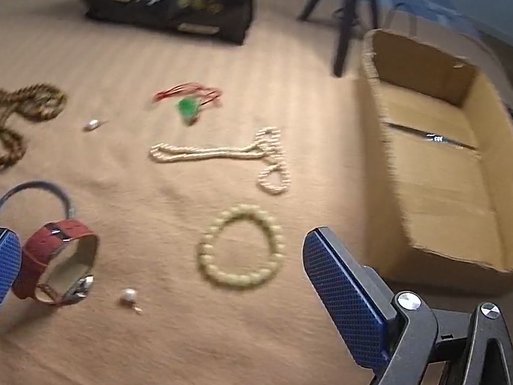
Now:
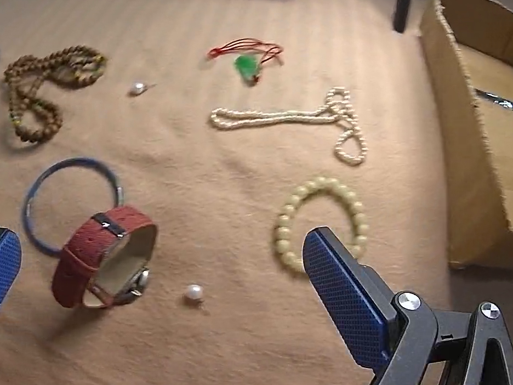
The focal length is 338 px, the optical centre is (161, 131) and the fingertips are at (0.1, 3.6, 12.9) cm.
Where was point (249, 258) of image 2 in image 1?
[176, 269]
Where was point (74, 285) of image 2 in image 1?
[28, 280]
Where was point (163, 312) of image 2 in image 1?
[103, 311]
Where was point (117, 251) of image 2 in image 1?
[65, 257]
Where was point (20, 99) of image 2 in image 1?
out of view
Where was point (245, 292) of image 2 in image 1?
[173, 296]
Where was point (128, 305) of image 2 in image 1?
[74, 304]
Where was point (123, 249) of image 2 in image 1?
[71, 258]
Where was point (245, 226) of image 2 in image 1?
[174, 242]
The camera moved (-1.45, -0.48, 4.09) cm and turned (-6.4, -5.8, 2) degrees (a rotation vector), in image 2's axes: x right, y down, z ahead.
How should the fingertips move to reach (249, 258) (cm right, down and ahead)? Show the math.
Same point in image 1: (176, 269)
Lens distortion: too large to triangulate
Estimated depth ≈ 17.5 cm
Right of the camera ≈ 4.9 cm
Down from the camera ≈ 7.1 cm
Offset = (right, down, depth) - fingertips = (4.9, 7.1, 17.5) - (0.1, 3.6, 12.9) = (4.8, 3.5, 4.6) cm
Between the fingers? no
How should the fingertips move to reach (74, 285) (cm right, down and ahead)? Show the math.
Same point in image 1: (28, 280)
Lens distortion: too large to triangulate
Estimated depth ≈ 14.1 cm
Right of the camera ≈ -4.1 cm
Down from the camera ≈ 7.1 cm
Offset = (right, down, depth) - fingertips = (-4.1, 7.1, 14.1) - (0.1, 3.6, 12.9) = (-4.2, 3.5, 1.2) cm
Between the fingers? no
